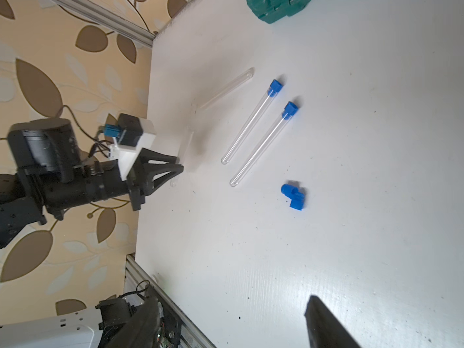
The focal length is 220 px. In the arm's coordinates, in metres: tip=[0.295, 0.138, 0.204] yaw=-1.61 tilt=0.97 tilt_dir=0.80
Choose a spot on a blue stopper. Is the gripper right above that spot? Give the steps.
Blue stopper: at (291, 108)
Going straight down, the gripper lands at: (372, 255)
Offset right in the image ≈ -0.080 m
Offset up in the image ≈ 0.172 m
Image right, in the arm's axes = (cos(yaw), sin(yaw)) = (cos(-1.61), sin(-1.61)) = (-0.039, -0.999)
Image up, in the arm's axes = (-sin(yaw), cos(yaw)) = (0.999, -0.039)
Move = offset right × image right + offset up × image up = -0.080 × (-0.039, -0.999) + 0.172 × (0.999, -0.039) = (0.175, 0.073) m
Target = tip + move = (0.295, 0.138) + (0.175, 0.073) = (0.470, 0.211) m
Distance to move = √(0.175² + 0.073²) = 0.190 m
Lined up (within 0.02 m)? 0.190 ≥ 0.02, so no
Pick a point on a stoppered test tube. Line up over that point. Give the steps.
Stoppered test tube: at (276, 86)
Going straight down, the gripper lands at: (372, 255)
Offset right in the image ≈ -0.106 m
Offset up in the image ≈ 0.214 m
Image right, in the arm's axes = (cos(yaw), sin(yaw)) = (cos(-1.61), sin(-1.61)) = (-0.039, -0.999)
Image up, in the arm's axes = (-sin(yaw), cos(yaw)) = (0.999, -0.039)
Move = offset right × image right + offset up × image up = -0.106 × (-0.039, -0.999) + 0.214 × (0.999, -0.039) = (0.218, 0.098) m
Target = tip + move = (0.295, 0.138) + (0.218, 0.098) = (0.513, 0.236) m
Distance to move = √(0.218² + 0.098²) = 0.239 m
Lined up to begin with (within 0.02 m)? 0.239 ≥ 0.02, so no
